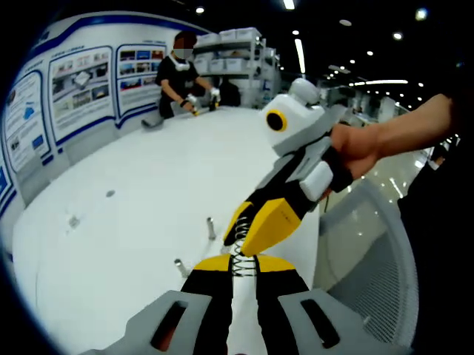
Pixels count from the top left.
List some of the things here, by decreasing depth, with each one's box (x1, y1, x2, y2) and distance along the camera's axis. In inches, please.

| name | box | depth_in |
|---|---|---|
| white storage bin | [194, 58, 209, 75] | 82.6 |
| white storage bin | [210, 59, 225, 72] | 81.6 |
| white storage bin | [225, 58, 246, 72] | 78.1 |
| small metal cylinder | [207, 217, 216, 240] | 11.6 |
| small metal cylinder | [174, 259, 190, 278] | 8.4 |

